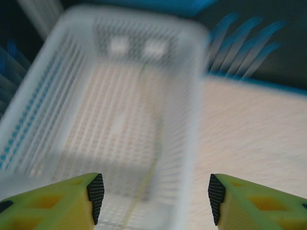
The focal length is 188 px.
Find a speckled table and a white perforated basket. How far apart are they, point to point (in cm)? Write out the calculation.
Speckled table: pixel (249, 144), depth ~ 35.7 cm
White perforated basket: pixel (191, 119), depth ~ 26.1 cm
Difference in the image plane ~ 14.0 cm
Depth difference = 35.7 - 26.1 = 9.6 cm
Distance = sqrt(difference in the image plane**2 + depth difference**2) = sqrt(14.0**2 + 9.6**2) = 17.0 cm
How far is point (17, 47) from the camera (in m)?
0.34
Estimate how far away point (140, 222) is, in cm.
29.9
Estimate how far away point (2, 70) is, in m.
0.32
